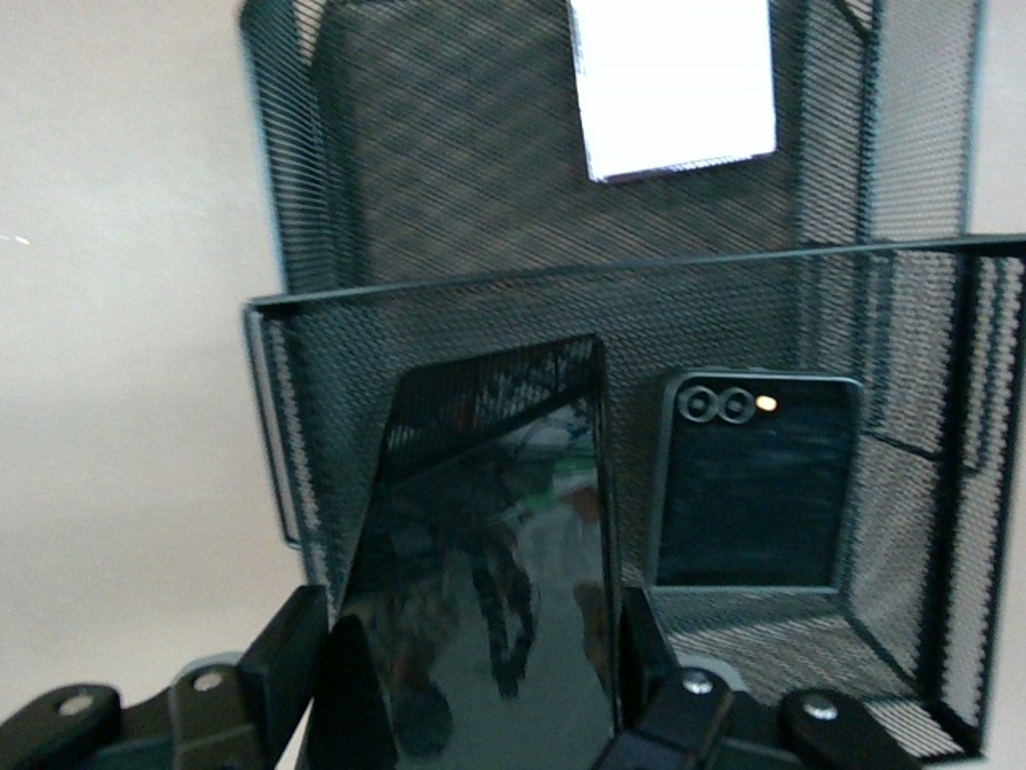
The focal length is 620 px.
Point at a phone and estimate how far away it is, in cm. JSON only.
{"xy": [757, 445], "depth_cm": 21.6}
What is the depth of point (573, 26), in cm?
24.2
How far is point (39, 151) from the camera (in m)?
0.311
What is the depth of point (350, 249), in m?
0.309
